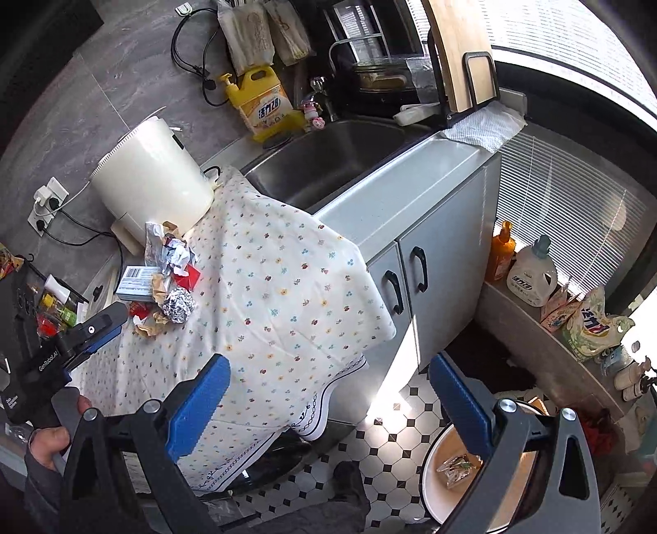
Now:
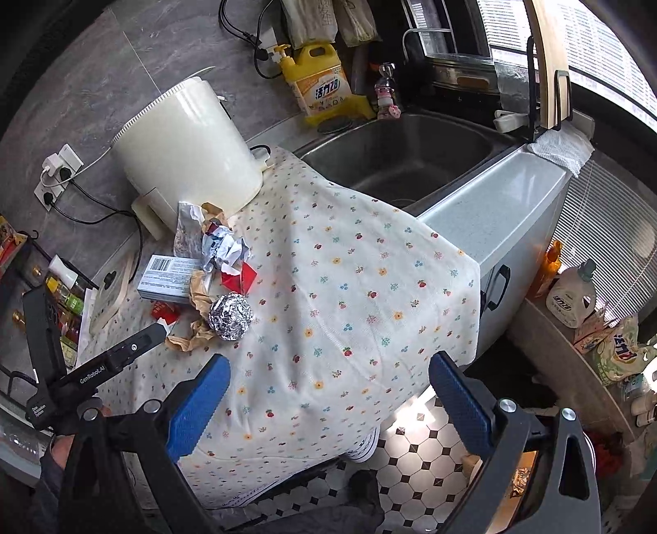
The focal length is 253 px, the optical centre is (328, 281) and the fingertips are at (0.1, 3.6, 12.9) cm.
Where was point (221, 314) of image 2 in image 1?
[169, 302]
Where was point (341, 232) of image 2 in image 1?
[255, 234]
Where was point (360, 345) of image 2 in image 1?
[256, 316]
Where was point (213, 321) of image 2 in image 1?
[165, 308]
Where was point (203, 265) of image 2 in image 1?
[162, 270]
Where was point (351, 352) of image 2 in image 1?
[250, 321]
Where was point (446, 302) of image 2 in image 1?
[325, 279]
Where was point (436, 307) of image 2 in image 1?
[316, 283]
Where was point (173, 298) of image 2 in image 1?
[142, 297]
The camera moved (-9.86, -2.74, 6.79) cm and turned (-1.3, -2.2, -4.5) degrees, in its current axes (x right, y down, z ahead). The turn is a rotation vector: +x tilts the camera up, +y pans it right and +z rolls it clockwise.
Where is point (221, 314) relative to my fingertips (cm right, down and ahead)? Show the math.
Same point in image 1: (169, 302)
Lens distortion: too large to triangulate
Estimated depth ≈ 23.1 cm
Right of the camera ≈ -10.5 cm
Down from the camera ≈ 3.3 cm
Offset = (right, down, depth) − fingertips = (-10.5, 3.3, 23.1) − (0.1, 3.6, 12.9) = (-10.6, -0.3, 10.2) cm
Between the fingers? no
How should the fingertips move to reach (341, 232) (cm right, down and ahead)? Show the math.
Same point in image 1: (255, 234)
Lens distortion: small
Without the rotation = (255, 234) rotated by (1.3, 2.2, 4.5) degrees = (269, 223)
Disparity in x = 269 − 341 = -72 px
Pixels from centre = 269 − 328 = -59 px
Depth = (focal length × move right − pixels from centre × move ahead) / disparity = (253 × (-9.86) − (-59) × 6.79) / (-72) = (-2494.58 − (-400.61)) / (-72) = -2093.97 / (-72) = 29.1 cm
Right of the camera = (x − centre x) × depth / focal length = (341 − 328) × 29.1 / 253 = 1.5 cm
Down from the camera = (y − centre y) × depth / focal length = (232 − 281) × 29.1 / 253 = -5.6 cm
Offset = (right, down, depth) − fingertips = (1.5, -5.6, 29.1) − (0.1, 3.6, 12.9) = (1.4, -9.2, 16.2) cm
Between the fingers? no
